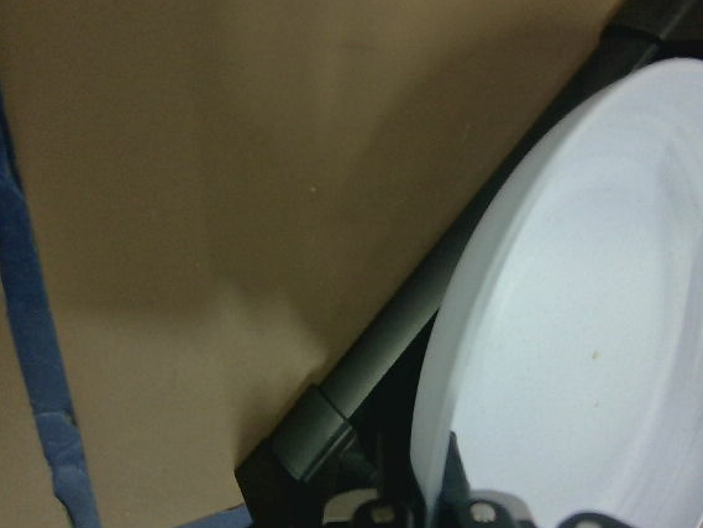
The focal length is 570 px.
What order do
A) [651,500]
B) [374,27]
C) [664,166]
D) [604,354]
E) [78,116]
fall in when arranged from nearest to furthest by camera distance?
[78,116] < [374,27] < [664,166] < [604,354] < [651,500]

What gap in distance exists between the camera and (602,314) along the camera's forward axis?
206mm

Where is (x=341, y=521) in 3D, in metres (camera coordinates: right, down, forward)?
(-0.002, 0.053, 0.119)

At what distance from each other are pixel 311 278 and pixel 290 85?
59mm

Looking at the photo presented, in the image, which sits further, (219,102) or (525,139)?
(525,139)

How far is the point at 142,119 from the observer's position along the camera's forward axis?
14.7cm

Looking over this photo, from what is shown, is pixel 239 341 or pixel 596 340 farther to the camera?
pixel 596 340

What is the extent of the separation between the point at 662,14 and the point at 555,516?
0.185m

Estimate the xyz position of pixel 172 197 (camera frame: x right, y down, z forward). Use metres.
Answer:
(-0.048, -0.018, 0.157)

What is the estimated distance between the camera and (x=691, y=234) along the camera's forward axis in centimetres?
21.5

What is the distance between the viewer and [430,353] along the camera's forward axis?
14.5 centimetres

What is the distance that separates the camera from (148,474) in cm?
18.0

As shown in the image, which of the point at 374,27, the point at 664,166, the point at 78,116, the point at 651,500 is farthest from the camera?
the point at 651,500

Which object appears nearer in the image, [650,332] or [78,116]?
[78,116]

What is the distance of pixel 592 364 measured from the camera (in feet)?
0.691

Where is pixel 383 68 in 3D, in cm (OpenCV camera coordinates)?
(1.0, -5.8, 17.0)

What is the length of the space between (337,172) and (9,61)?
8.7 centimetres

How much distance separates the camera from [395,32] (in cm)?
16.8

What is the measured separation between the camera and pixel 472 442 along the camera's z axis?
189 millimetres

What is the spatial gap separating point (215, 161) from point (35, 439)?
0.092 m

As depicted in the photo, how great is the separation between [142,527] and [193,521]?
1.6 cm

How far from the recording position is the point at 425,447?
136mm
